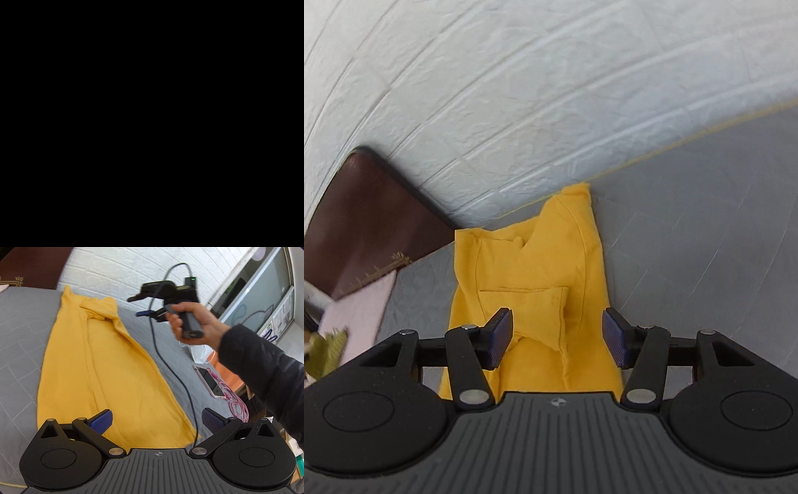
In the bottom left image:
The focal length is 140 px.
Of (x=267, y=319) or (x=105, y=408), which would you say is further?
(x=267, y=319)

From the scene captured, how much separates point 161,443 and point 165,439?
0.011 meters

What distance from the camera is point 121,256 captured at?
41.0cm

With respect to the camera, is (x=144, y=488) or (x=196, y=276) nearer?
(x=144, y=488)

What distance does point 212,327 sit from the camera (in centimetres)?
26.4

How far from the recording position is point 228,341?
0.239 metres

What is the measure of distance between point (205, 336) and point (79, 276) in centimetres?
53.6

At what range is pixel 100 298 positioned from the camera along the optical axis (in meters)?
0.525

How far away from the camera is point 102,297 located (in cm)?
52.5

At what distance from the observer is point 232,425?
0.270 ft

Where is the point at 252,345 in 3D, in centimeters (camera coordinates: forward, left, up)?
(21.1, -17.0, 5.5)

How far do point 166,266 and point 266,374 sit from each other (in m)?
0.612

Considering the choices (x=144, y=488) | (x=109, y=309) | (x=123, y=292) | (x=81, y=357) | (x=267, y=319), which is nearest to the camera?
(x=144, y=488)

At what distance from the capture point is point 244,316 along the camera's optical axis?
968 millimetres

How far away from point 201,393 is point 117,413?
272mm

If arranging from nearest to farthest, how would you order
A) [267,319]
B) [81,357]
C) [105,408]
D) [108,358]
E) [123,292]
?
[105,408] → [81,357] → [108,358] → [123,292] → [267,319]

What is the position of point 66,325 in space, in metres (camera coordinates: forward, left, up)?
(0.267, 0.213, 0.116)

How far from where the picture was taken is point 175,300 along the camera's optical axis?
30.7cm

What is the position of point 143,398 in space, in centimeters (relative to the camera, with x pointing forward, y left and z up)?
(26.0, 2.7, -4.2)

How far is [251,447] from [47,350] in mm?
298

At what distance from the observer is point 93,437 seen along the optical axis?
0.071 meters

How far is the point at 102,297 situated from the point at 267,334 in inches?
69.44

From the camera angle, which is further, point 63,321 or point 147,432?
point 63,321
